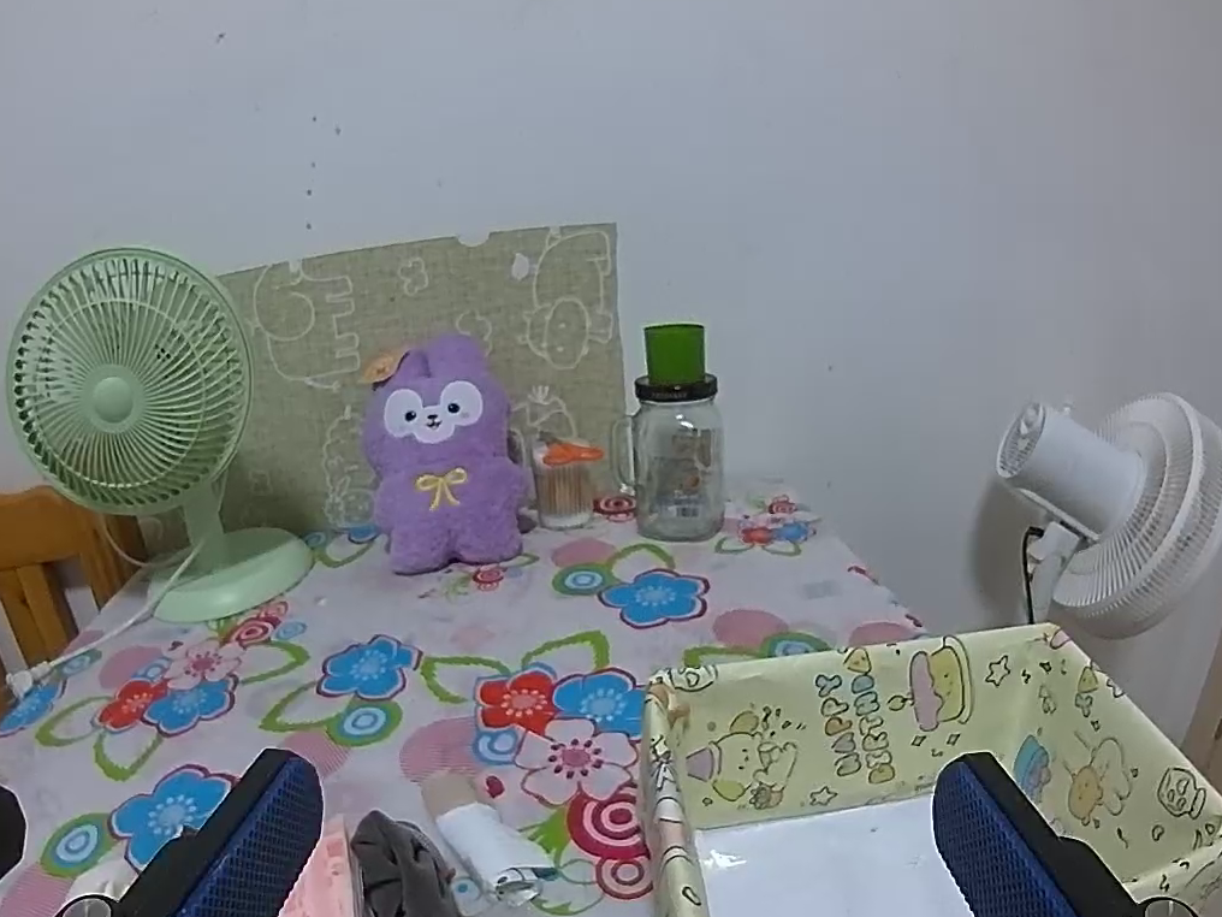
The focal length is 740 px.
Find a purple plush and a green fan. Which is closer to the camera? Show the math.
Purple plush: pixel (448, 501), depth: about 61.7 cm
Green fan: pixel (126, 386), depth: about 44.5 cm
Compare the depths: 44.5 < 61.7
Closer: green fan
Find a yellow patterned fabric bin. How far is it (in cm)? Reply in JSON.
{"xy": [767, 740], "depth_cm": 30.4}
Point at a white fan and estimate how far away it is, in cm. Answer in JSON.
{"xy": [1136, 496], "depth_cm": 65.3}
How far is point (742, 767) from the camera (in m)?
0.307
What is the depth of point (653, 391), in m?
0.618
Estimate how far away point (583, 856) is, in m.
0.330
